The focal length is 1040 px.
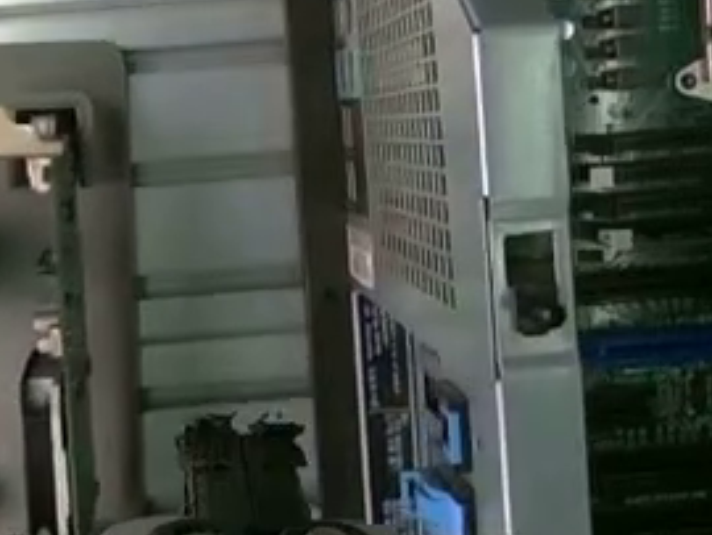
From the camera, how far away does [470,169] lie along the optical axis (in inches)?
8.35

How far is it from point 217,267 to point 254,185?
32 mm

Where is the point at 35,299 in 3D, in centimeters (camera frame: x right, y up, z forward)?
(-11.0, -1.1, 35.0)

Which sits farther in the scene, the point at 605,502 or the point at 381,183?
the point at 605,502

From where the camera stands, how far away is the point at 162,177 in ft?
1.17

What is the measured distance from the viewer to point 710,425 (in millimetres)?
385

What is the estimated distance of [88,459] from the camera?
0.31 m

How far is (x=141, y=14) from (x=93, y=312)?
10.5 cm

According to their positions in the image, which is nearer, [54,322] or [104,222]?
[54,322]

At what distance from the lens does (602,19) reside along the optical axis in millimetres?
357

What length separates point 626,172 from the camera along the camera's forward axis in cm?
36.4

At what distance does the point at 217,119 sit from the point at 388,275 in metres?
0.10

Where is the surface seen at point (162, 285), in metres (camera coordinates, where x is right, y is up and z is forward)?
(-0.068, -0.007, 0.363)

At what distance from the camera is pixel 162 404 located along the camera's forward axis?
1.208 ft

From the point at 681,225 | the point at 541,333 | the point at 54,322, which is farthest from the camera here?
the point at 681,225

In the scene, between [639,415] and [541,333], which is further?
[639,415]

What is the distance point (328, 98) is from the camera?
0.35m

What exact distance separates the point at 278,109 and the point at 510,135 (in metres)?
0.17

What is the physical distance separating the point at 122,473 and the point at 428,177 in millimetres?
181

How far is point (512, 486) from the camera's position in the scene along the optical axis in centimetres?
21.3

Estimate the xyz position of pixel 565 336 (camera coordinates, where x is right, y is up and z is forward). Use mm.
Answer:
(40, -13, 212)

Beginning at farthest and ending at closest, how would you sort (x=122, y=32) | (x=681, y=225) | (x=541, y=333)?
(x=681, y=225) > (x=122, y=32) > (x=541, y=333)
